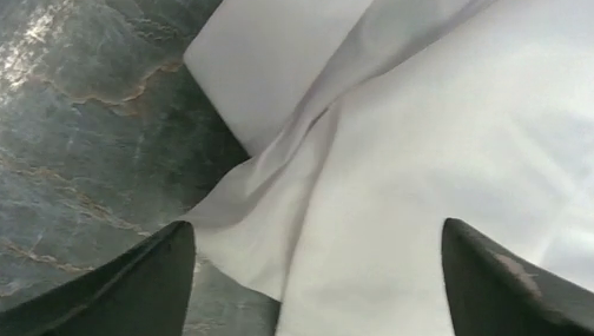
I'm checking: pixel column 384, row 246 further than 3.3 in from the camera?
yes
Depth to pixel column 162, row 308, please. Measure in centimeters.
12.0 cm
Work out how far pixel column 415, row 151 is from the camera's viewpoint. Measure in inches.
7.8 in
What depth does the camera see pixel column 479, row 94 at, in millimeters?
203 mm
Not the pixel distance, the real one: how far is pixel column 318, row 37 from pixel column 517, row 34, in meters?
0.084 m
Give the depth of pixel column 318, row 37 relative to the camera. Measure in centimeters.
20.8 cm
